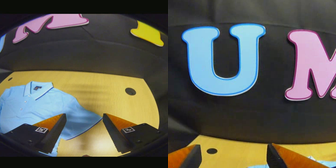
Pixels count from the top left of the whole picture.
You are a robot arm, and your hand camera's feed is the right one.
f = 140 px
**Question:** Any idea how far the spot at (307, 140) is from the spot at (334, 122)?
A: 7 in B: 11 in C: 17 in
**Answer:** A: 7 in

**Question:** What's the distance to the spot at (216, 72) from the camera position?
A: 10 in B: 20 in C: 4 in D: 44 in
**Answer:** B: 20 in

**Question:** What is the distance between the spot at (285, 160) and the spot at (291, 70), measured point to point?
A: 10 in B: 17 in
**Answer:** B: 17 in

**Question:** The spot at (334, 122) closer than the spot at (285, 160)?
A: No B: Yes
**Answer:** A: No

